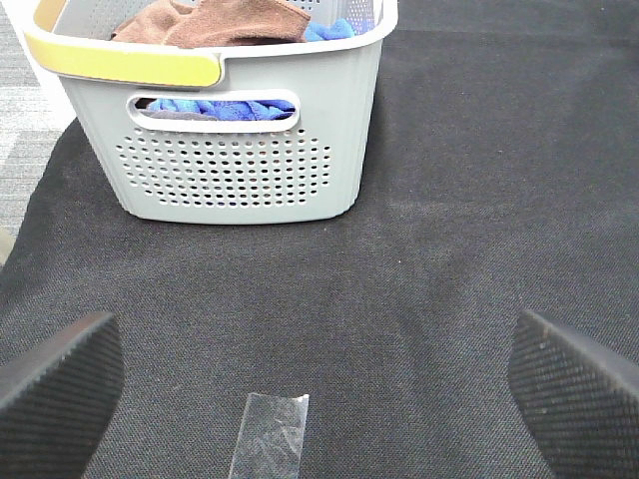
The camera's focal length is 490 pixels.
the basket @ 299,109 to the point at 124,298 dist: 21.9 centimetres
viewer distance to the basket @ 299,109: 37.2 centimetres
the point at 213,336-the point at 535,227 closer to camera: the point at 213,336
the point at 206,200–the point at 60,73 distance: 15.3 centimetres
